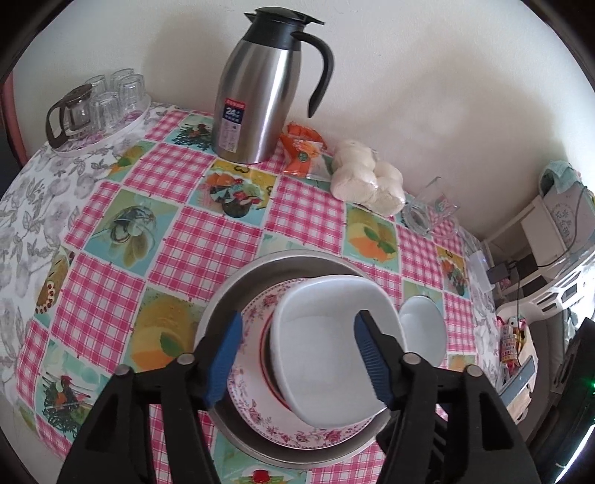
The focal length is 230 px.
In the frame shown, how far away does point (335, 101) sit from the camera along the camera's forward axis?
0.400 metres

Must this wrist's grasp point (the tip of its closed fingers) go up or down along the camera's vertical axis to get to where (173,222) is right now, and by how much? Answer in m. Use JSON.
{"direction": "up", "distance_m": 0.081}

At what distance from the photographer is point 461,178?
478 millimetres

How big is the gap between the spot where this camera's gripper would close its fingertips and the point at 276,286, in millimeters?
100

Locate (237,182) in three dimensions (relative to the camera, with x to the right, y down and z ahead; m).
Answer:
(-0.095, -0.119, 0.349)

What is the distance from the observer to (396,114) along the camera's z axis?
39.5cm

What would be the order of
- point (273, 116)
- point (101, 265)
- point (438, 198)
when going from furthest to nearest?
point (438, 198) > point (273, 116) > point (101, 265)

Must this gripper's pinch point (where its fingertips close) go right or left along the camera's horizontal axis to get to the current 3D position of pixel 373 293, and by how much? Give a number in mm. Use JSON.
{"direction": "right", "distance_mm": 64}

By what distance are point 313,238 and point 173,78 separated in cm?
50.4

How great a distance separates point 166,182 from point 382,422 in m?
0.434

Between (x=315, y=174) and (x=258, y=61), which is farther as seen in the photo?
(x=315, y=174)

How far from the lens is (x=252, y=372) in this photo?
19.9 cm

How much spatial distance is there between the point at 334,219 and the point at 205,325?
10.59 inches

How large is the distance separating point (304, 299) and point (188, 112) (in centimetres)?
48.7

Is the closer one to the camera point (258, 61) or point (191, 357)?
point (191, 357)

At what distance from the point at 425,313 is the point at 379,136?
1.294 feet

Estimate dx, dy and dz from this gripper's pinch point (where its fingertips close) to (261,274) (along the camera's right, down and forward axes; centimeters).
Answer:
(-3.5, -1.6, 9.9)

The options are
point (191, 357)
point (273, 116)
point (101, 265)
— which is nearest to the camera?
point (191, 357)

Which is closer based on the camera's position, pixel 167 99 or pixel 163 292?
pixel 163 292

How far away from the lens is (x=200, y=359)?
0.243 feet

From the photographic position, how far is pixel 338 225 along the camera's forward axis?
0.373 metres

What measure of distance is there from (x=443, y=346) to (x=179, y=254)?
0.395 m

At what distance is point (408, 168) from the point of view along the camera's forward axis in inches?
19.84

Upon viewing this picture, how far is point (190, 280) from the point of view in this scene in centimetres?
25.7

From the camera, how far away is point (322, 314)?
0.212 m

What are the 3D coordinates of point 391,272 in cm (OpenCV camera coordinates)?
(16.3, 2.9, 36.7)

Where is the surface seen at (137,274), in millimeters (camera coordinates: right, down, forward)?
(-197, 23, 232)
